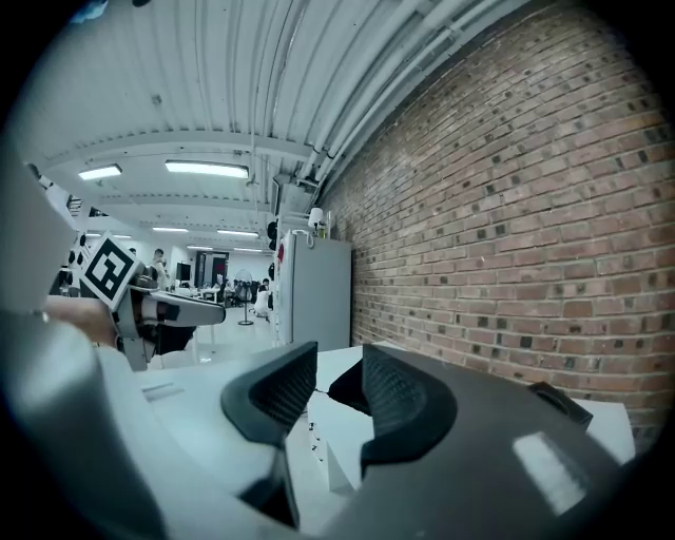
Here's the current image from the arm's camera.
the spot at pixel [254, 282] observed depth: 425 centimeters
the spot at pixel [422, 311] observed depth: 77 centimeters
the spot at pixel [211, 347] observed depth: 207 centimeters
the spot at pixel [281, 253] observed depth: 129 centimeters
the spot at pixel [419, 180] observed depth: 80 centimeters
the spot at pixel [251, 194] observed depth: 284 centimeters
